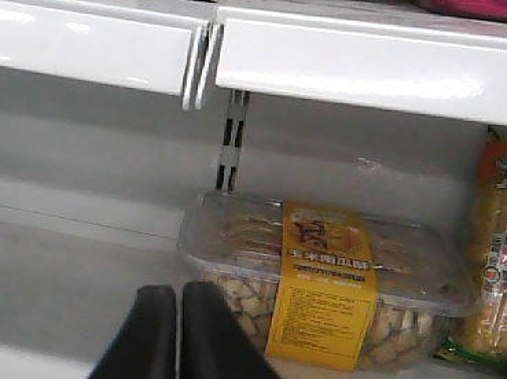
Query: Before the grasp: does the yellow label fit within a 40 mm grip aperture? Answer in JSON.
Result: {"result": false}
